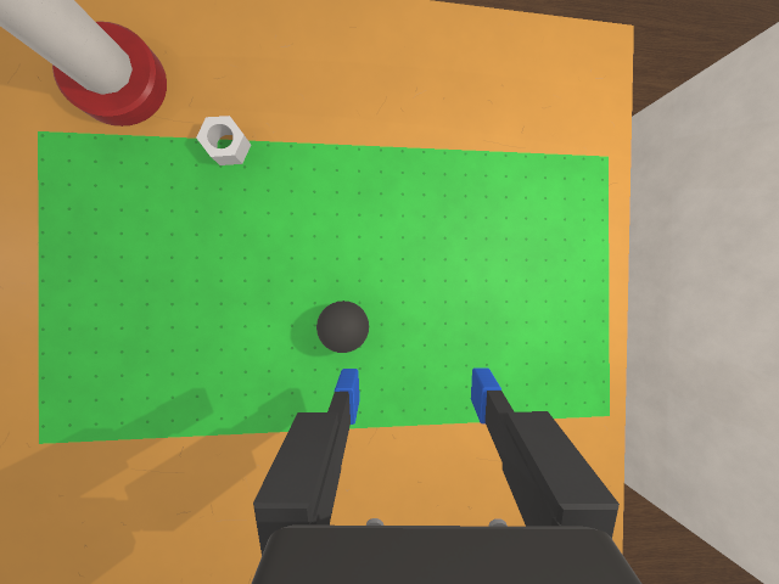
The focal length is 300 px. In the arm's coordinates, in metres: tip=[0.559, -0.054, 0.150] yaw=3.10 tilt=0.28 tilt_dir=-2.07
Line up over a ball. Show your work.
Ball: pixel (342, 326)
Going straight down, the gripper lands at: (389, 342)
Offset right in the picture ≈ -0.047 m
Offset up in the picture ≈ 0.024 m
Picture right, in the arm's axes = (cos(yaw), sin(yaw)) = (cos(3.10), sin(3.10)) = (-0.999, 0.042)
Picture up, in the arm's axes = (-sin(yaw), cos(yaw)) = (-0.042, -0.999)
Move = offset right × picture right + offset up × picture up = -0.047 × (-0.999, 0.042) + 0.024 × (-0.042, -0.999) = (0.046, -0.026) m
Target = tip + move = (0.559, -0.054) + (0.046, -0.026) = (0.605, -0.080) m
Distance to move = √(0.046² + (-0.026)²) = 0.053 m
Lined up before the move (within 0.02 m)? 0.053 ≥ 0.02, so no
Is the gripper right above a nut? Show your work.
Nut: pixel (218, 130)
Going straight down, the gripper lands at: (389, 342)
Offset right in the picture ≈ -0.169 m
Offset up in the picture ≈ 0.220 m
Picture right, in the arm's axes = (cos(yaw), sin(yaw)) = (cos(3.10), sin(3.10)) = (-0.999, 0.042)
Picture up, in the arm's axes = (-sin(yaw), cos(yaw)) = (-0.042, -0.999)
Move = offset right × picture right + offset up × picture up = -0.169 × (-0.999, 0.042) + 0.220 × (-0.042, -0.999) = (0.160, -0.227) m
Target = tip + move = (0.559, -0.054) + (0.160, -0.227) = (0.719, -0.281) m
Distance to move = √(0.160² + (-0.227)²) = 0.278 m
Lined up (within 0.02 m)? 0.278 ≥ 0.02, so no
